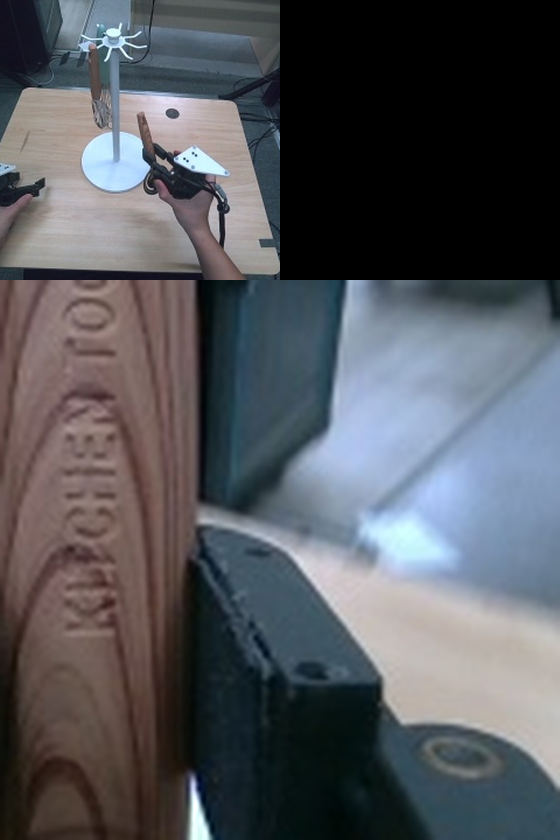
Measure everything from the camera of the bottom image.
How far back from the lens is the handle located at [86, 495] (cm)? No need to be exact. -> 9 cm
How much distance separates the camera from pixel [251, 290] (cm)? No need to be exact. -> 175 cm
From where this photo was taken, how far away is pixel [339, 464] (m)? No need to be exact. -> 2.29 m
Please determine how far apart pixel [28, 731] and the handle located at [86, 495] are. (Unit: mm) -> 23 mm
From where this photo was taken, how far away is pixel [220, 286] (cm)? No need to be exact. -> 156 cm
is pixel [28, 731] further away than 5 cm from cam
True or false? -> true
